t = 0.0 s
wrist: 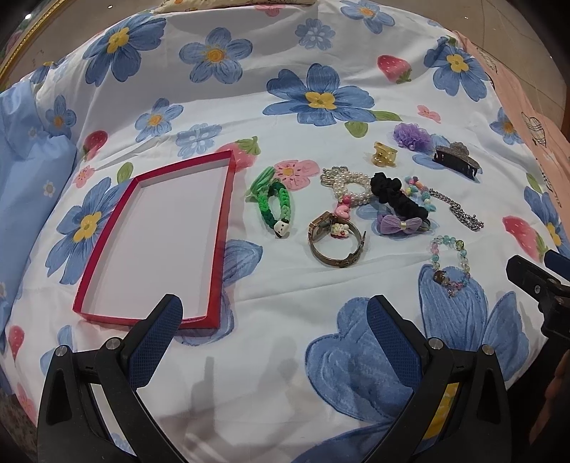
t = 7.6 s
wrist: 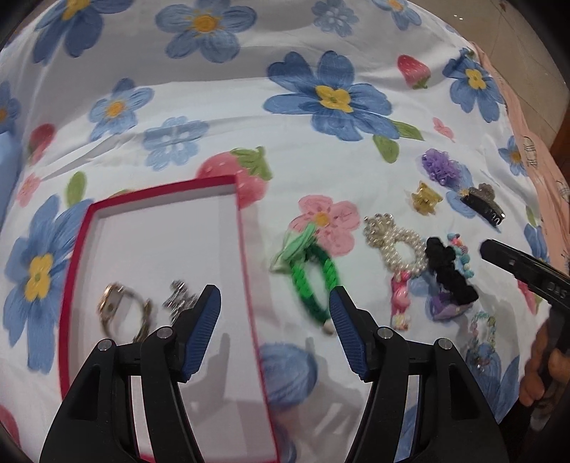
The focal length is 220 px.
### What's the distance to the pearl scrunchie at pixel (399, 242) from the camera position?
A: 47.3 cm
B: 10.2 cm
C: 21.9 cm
C

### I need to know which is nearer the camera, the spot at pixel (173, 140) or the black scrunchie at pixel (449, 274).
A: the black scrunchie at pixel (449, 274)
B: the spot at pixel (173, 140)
A

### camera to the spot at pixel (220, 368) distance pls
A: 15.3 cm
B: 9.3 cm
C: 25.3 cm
A

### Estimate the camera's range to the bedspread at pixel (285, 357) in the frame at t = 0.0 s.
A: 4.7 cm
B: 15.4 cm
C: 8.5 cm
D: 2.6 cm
B

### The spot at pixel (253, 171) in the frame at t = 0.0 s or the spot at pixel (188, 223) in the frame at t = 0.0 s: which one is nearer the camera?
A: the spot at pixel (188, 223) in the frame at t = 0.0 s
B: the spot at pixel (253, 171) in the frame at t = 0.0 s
A

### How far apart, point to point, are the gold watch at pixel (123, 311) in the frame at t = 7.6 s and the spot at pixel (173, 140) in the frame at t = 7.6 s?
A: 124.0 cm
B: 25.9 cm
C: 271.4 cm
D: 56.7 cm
B

